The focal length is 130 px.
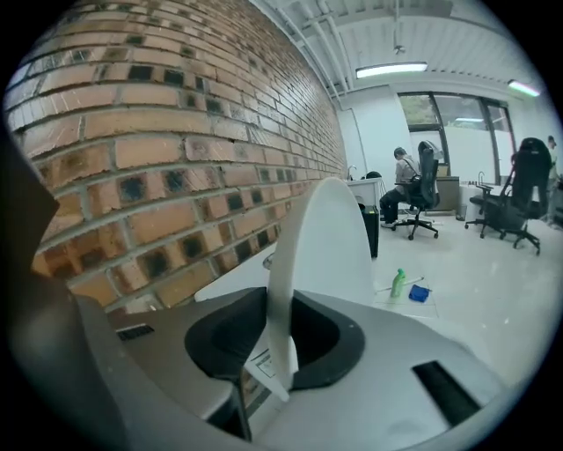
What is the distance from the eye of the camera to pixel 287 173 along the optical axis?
1.641 feet

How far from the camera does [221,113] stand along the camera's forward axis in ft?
0.849

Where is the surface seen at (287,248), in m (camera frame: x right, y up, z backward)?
(0.008, -0.022, -0.106)

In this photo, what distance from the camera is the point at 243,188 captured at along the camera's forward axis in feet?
1.072

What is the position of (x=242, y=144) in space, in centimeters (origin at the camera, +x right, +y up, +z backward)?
(-9.3, 20.6, -31.9)

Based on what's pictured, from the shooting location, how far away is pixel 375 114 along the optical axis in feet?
6.111

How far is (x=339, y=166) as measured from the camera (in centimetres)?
163.5

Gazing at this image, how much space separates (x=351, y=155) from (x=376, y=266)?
7.818 feet

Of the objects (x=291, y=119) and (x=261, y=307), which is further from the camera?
(x=291, y=119)

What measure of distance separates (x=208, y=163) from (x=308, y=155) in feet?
1.975

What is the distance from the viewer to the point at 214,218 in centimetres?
26.3

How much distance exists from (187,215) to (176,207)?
0.025m

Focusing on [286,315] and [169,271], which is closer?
[286,315]

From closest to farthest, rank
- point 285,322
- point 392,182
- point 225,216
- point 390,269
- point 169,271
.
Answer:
1. point 285,322
2. point 169,271
3. point 225,216
4. point 390,269
5. point 392,182

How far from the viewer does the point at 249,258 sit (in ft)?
1.116

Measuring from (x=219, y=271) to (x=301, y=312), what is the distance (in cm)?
23.9

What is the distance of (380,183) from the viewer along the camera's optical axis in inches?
64.61
